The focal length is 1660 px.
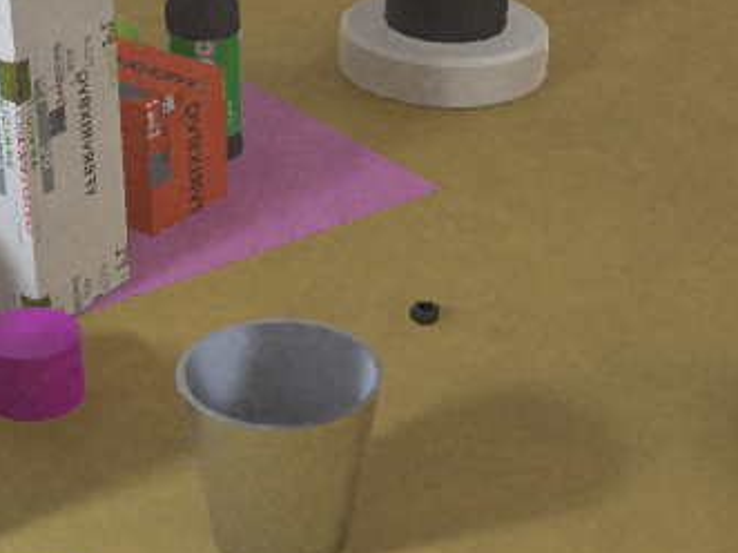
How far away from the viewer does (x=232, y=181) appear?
3.172 ft

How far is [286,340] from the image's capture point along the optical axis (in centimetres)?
68.3

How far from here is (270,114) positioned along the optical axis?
104.9 centimetres

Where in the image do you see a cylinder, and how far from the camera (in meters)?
(32, 364), 0.739 meters

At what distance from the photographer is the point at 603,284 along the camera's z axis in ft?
2.873

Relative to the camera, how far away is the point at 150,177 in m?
0.887

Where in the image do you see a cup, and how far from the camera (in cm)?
(279, 471), 62.7 cm

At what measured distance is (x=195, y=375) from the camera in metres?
0.661
